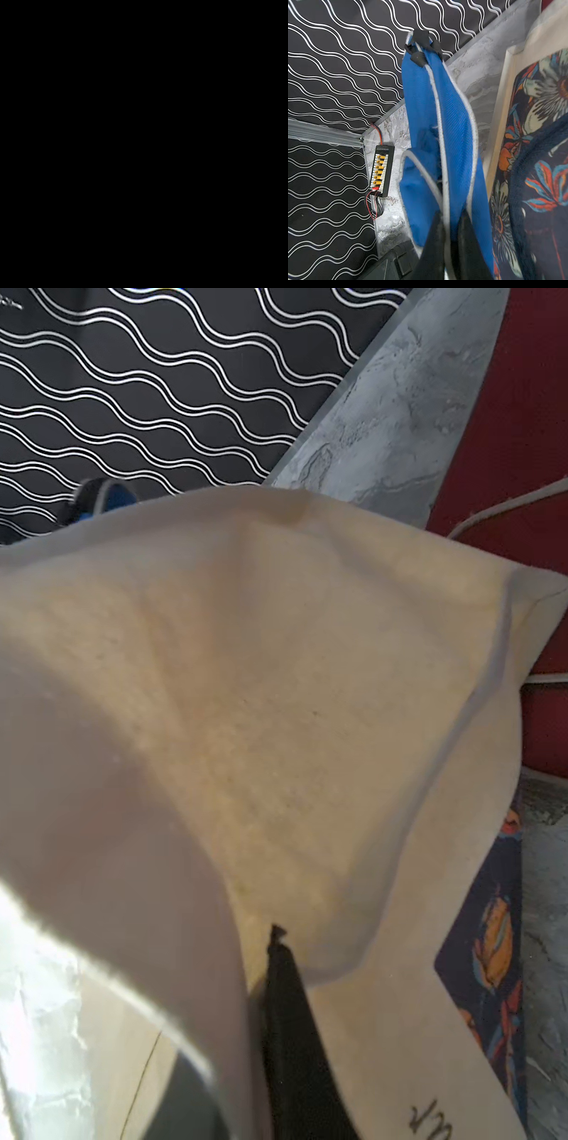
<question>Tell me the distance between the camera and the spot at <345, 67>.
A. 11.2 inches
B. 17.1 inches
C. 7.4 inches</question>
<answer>B</answer>
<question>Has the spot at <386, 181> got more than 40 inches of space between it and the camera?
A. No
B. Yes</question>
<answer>A</answer>
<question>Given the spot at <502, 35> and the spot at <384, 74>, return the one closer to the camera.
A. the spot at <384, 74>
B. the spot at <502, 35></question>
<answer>B</answer>
